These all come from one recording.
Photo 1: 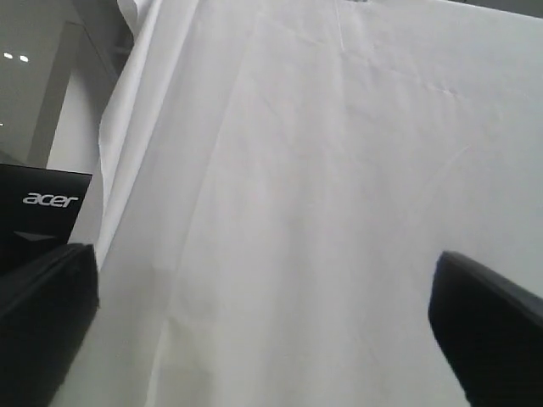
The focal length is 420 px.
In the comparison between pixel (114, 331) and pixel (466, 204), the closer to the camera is pixel (114, 331).
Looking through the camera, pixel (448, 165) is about 0.804m away.
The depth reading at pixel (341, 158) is 0.783m.
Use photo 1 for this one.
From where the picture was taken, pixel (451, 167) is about 0.804m away.
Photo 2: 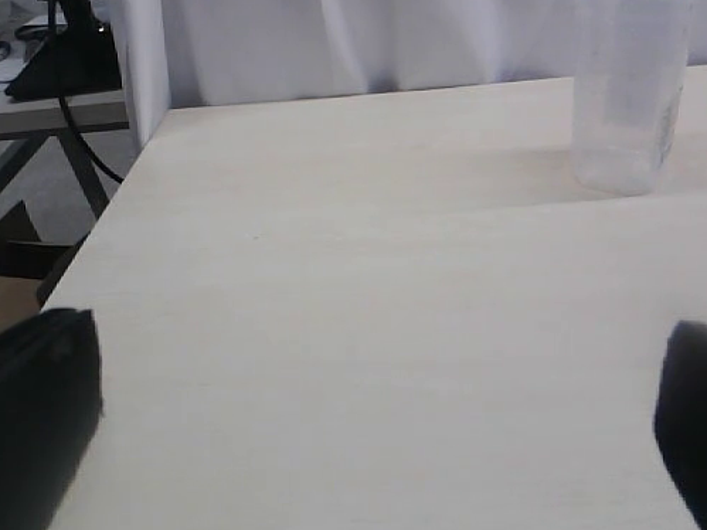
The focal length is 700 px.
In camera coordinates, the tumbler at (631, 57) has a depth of 0.422m.
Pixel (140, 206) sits 0.543m from the camera.
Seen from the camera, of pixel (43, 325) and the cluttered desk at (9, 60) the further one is the cluttered desk at (9, 60).
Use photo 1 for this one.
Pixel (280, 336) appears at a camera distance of 0.670m.
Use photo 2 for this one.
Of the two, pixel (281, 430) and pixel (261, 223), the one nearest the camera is pixel (281, 430).
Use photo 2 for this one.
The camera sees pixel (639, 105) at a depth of 0.439m.
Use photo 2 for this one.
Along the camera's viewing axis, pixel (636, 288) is 0.401m out.
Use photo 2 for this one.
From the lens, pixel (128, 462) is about 0.349m away.
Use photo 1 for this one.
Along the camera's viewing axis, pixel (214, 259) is 0.667m out.
